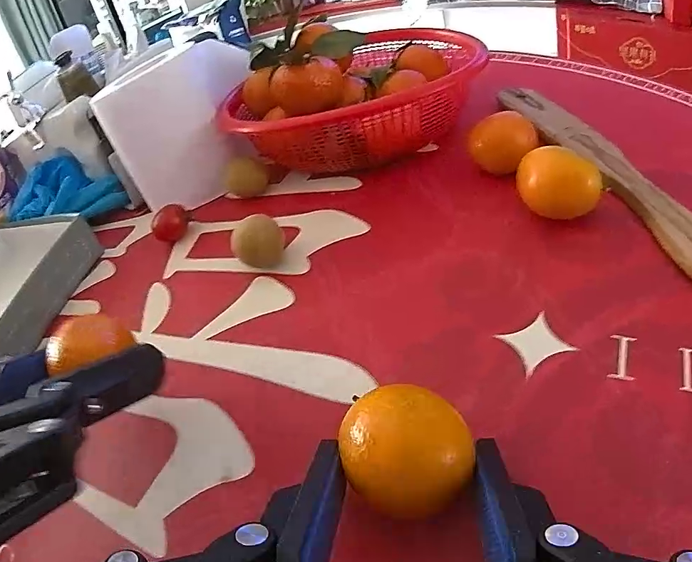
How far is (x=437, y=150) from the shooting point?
0.248m

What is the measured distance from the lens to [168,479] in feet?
0.478

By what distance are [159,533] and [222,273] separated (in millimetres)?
129

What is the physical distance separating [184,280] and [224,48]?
17.6cm

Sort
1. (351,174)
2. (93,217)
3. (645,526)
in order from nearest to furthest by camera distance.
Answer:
(645,526) → (351,174) → (93,217)

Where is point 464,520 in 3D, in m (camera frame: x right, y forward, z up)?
(0.032, 0.108, -0.068)

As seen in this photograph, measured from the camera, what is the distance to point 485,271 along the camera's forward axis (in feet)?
0.567

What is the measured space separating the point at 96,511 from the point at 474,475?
152mm

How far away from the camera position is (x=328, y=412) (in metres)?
0.148

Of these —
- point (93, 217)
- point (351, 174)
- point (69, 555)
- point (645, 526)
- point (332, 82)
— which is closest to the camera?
point (645, 526)

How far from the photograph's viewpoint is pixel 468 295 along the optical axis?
16.6cm

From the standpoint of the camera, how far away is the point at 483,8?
1.210 m

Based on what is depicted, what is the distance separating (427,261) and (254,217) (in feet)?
0.272

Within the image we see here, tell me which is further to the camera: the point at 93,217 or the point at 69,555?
the point at 93,217

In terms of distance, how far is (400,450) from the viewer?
0.099 m

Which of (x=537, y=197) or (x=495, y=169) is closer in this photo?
(x=537, y=197)

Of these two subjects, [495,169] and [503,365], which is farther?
[495,169]

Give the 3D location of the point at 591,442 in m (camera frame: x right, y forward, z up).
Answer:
(0.074, 0.112, -0.048)

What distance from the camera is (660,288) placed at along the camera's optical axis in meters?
0.142

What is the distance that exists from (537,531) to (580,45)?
1.318m

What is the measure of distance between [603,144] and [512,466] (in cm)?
18.4

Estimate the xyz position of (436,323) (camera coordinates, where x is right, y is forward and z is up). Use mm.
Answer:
(34, 161, -16)

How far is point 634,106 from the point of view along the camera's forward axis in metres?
0.248
